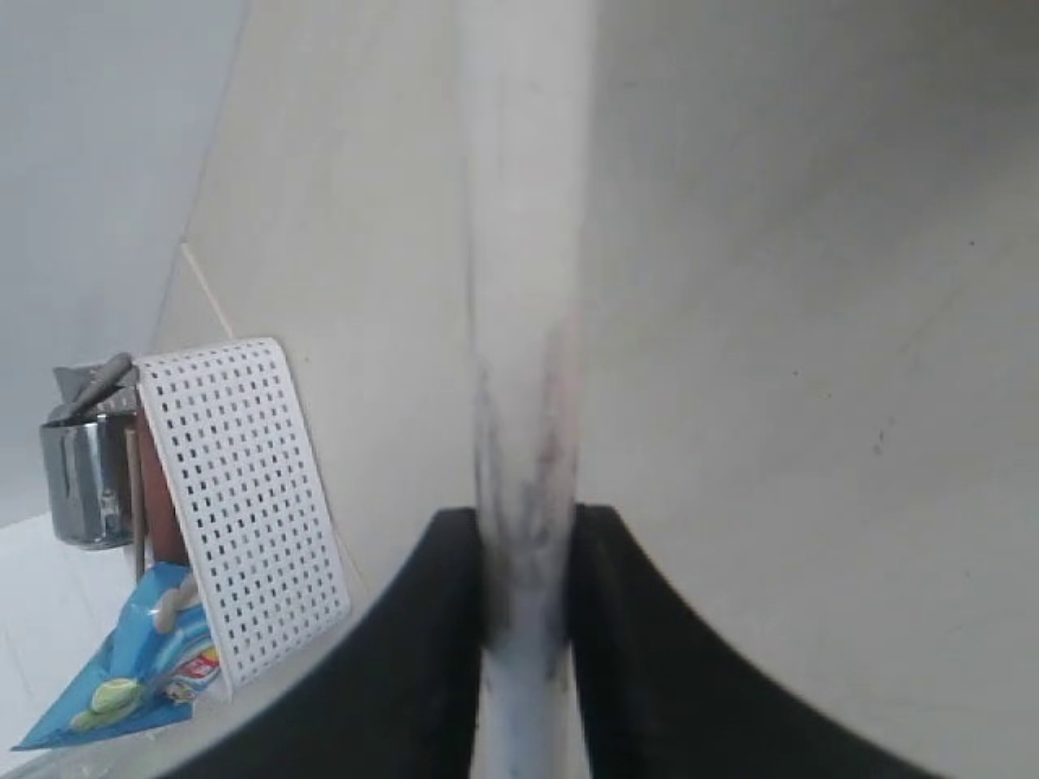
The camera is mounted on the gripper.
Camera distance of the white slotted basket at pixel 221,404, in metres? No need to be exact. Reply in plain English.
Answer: The white slotted basket at pixel 221,404 is at a depth of 0.48 metres.
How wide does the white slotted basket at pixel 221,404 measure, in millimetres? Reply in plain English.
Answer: To fit around the white slotted basket at pixel 221,404, the fingers should spread 88 millimetres.
